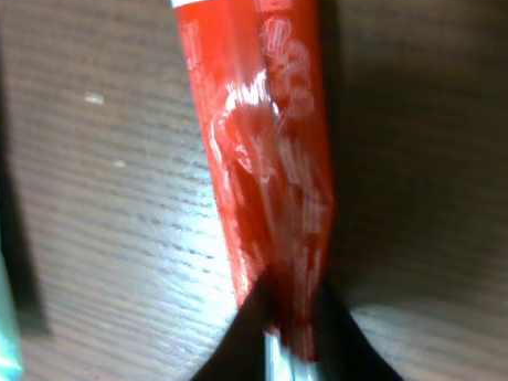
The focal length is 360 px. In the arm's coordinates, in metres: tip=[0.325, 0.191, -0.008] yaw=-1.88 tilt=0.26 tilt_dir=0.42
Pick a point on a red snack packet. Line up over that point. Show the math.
Red snack packet: at (246, 21)
Where the gripper would land: (283, 312)
Error right in the picture ≈ -0.008 m
Error up in the picture ≈ 0.071 m
Picture right, in the arm's axes = (cos(yaw), sin(yaw)) = (cos(-1.88), sin(-1.88)) = (-0.304, -0.953)
Picture up, in the arm's axes = (-sin(yaw), cos(yaw)) = (0.953, -0.304)
Move = error right × picture right + error up × picture up = -0.008 × (-0.304, -0.953) + 0.071 × (0.953, -0.304) = (0.070, -0.014) m
Target = tip + move = (0.325, 0.191) + (0.070, -0.014) = (0.395, 0.177) m
Length of the move = √(0.070² + (-0.014)²) = 0.071 m
Lined up before moving (within 0.02 m)? 0.071 ≥ 0.02, so no
